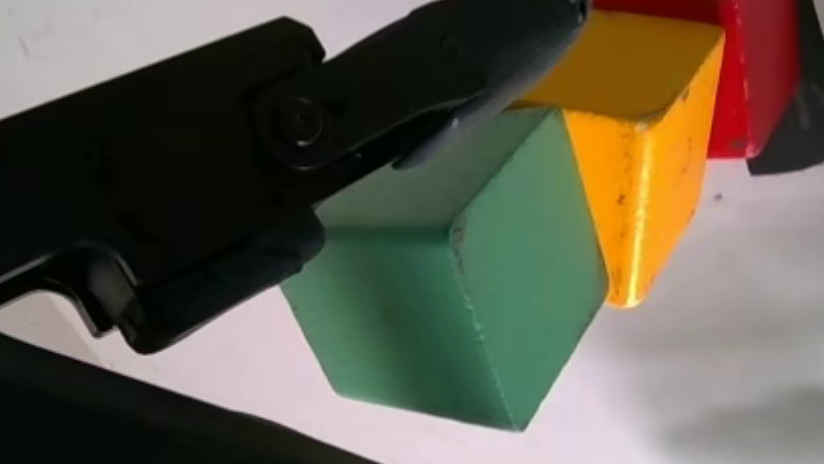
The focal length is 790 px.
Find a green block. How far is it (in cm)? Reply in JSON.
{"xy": [453, 292], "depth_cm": 13.5}
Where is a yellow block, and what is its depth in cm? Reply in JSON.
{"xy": [636, 85], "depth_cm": 16.1}
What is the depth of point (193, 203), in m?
0.09
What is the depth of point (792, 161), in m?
0.24
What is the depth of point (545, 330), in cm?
15.7
